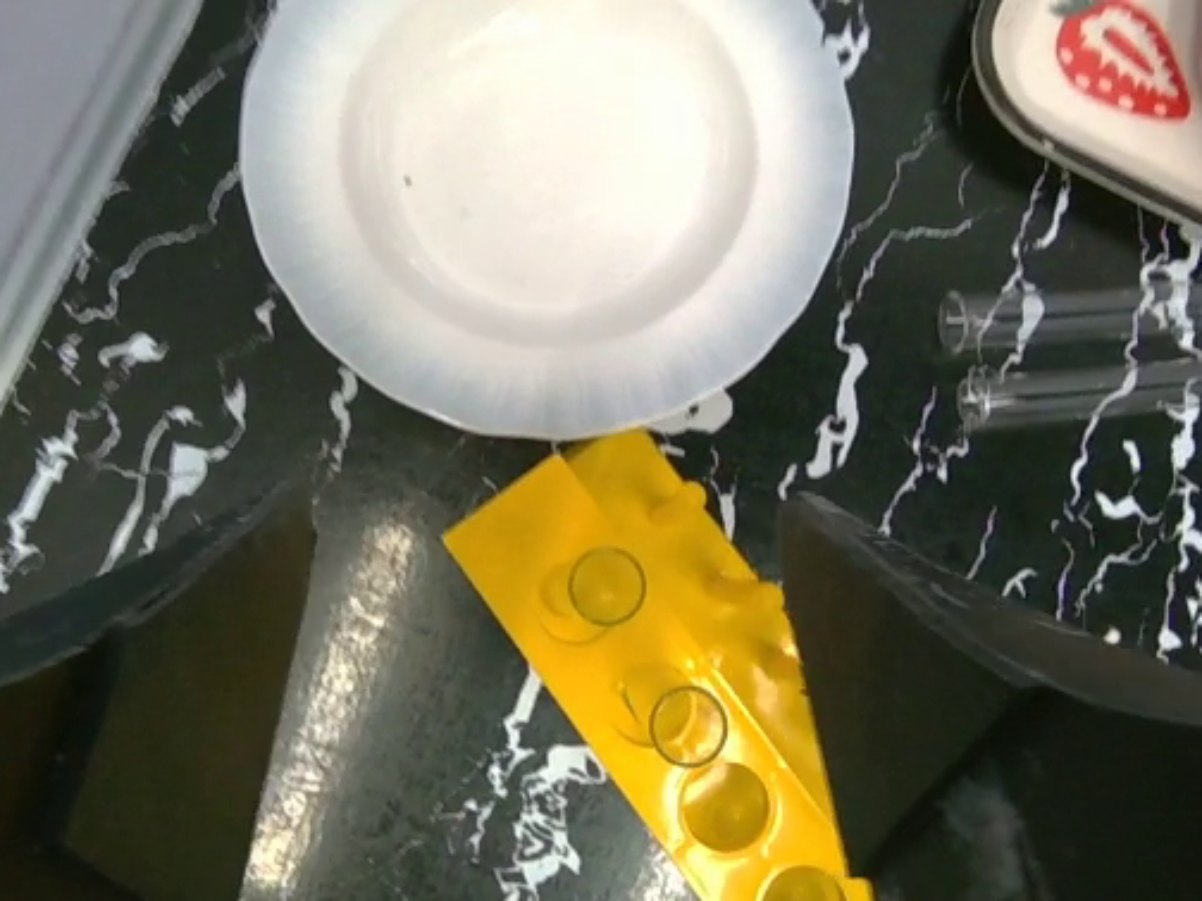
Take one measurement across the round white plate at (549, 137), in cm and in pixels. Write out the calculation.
Real span ≈ 20.6 cm
Edges: (258, 244), (831, 53)
Span in the image = sqrt((831 - 258)^2 + (244 - 53)^2) = 604 px
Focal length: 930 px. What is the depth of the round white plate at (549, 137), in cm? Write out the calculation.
Depth = focal length * real span / span in the image = 930 * 20.6 / 604 = 31.7 cm
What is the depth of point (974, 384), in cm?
34.5
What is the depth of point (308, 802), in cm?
31.6
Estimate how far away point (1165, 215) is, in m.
0.36
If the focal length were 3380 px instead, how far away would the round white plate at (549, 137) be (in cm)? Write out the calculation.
Depth = focal length * real span / span in the image = 3380 * 20.6 / 604 = 115.3 cm
